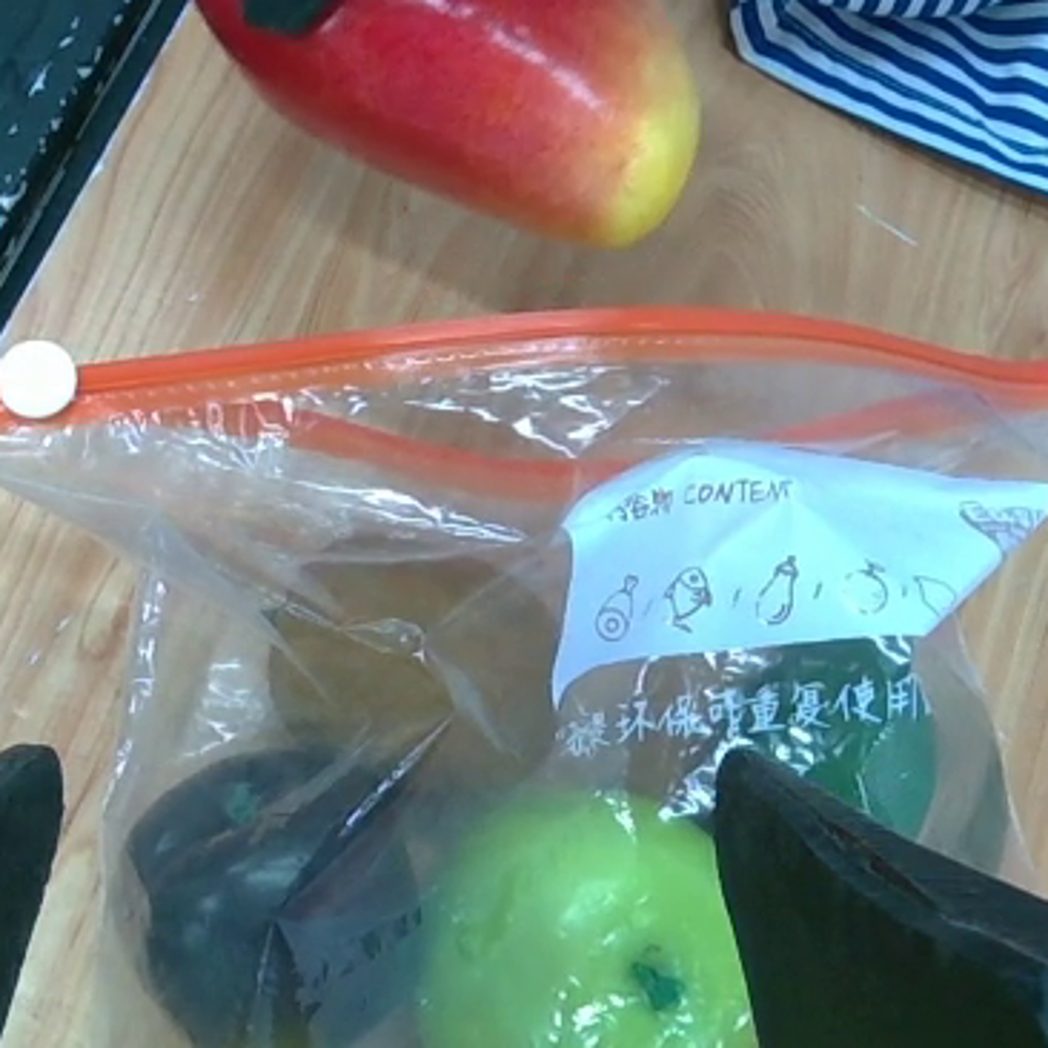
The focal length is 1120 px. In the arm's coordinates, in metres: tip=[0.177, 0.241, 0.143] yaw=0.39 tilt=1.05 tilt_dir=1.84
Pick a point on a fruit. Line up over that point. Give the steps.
Fruit: pixel (582, 977)
Where the gripper would land: (314, 795)
Offset right in the image ≈ 0.051 m
Offset up in the image ≈ -0.035 m
Image right, in the arm's axes = (cos(yaw), sin(yaw)) = (cos(0.39), sin(0.39)) = (0.925, 0.380)
Image up, in the arm's axes = (-sin(yaw), cos(yaw)) = (-0.380, 0.925)
Move = offset right × image right + offset up × image up = 0.051 × (0.925, 0.380) + (-0.035) × (-0.380, 0.925) = (0.060, -0.013) m
New position = tip + move = (0.177, 0.241) + (0.060, -0.013) = (0.237, 0.228) m
Length of the move = √(0.060² + (-0.013)²) = 0.061 m
Lined up before the move (within 0.02 m)? 0.061 ≥ 0.02, so no
